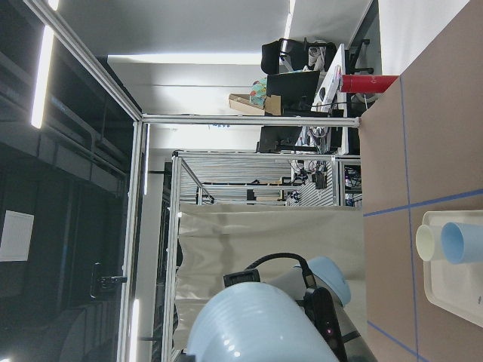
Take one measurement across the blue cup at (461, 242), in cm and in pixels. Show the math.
Real span ~ 6.9 cm
Endpoints: (461, 223), (461, 262)
Span in the image = 262 - 223 = 39 px
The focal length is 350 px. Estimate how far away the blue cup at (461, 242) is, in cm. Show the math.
Distance from the camera = focal length * real span / span in the image = 350 * 6.9 / 39 = 61.9 cm
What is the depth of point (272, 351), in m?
0.16
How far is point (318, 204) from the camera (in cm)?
237.5
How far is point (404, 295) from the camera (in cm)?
101.0
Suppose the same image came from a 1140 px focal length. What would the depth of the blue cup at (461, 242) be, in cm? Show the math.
Distance from the camera = focal length * real span / span in the image = 1140 * 6.9 / 39 = 201.7 cm
